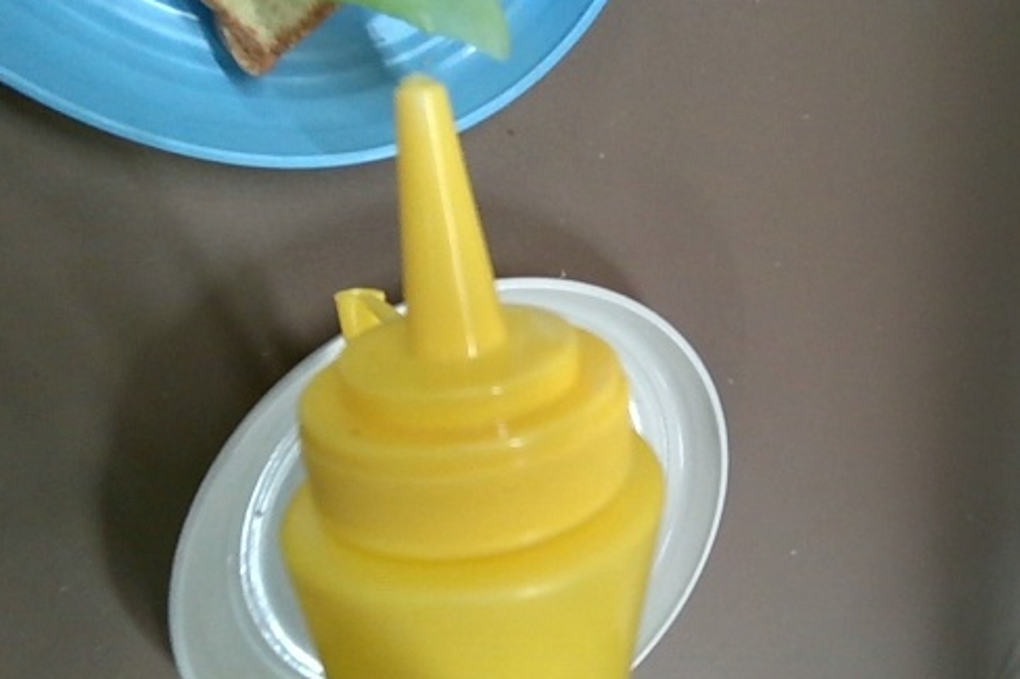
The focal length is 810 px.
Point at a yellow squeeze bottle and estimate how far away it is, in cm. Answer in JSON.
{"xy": [471, 531], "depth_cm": 7.8}
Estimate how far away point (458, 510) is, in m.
0.08
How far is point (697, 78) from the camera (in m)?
0.28
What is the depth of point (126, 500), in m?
0.24
